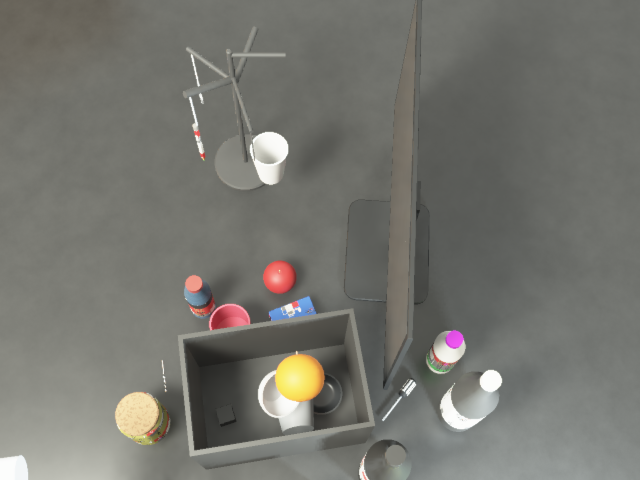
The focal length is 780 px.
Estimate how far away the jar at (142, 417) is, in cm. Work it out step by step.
True size ~ 7.6 cm
Edges: (126, 435), (158, 402)
Size in pixels = sqrt((158 - 126)**2 + (435 - 402)**2) = 46 px
Distance = focal length * true size / size in pixels = 780 * 7.6 / 46 = 128.9 cm
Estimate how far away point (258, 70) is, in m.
1.770
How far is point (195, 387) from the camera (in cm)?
139.9
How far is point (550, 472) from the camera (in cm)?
145.7
